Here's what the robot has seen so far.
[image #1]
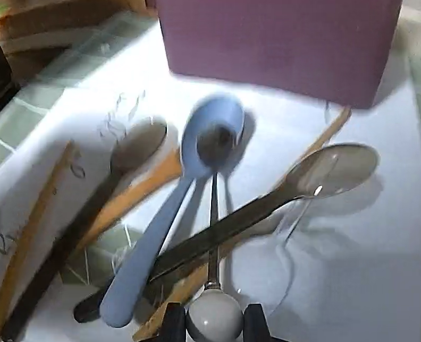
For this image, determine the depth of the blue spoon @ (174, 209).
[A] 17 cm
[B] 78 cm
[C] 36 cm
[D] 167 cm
A
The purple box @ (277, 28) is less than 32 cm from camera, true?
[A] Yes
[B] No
A
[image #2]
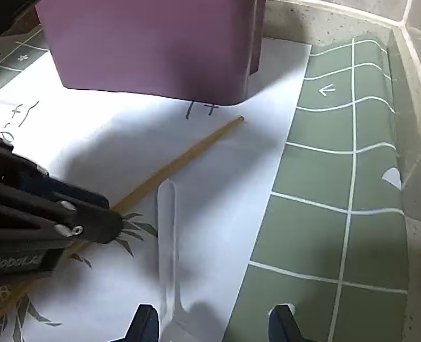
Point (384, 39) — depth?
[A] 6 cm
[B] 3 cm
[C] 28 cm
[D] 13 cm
C
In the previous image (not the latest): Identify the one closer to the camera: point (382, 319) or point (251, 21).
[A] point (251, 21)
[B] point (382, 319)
B
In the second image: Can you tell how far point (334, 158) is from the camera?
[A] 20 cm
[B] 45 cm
A
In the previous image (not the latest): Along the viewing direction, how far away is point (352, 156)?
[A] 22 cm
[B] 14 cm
B
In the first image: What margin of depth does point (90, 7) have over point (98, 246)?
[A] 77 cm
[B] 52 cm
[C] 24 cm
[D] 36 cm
C
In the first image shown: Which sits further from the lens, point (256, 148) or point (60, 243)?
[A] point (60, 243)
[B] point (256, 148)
B
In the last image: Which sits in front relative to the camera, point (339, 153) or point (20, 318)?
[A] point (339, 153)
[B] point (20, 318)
B
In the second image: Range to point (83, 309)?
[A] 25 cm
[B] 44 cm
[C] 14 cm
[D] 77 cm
C
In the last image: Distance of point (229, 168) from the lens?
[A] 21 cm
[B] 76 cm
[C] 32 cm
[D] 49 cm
A
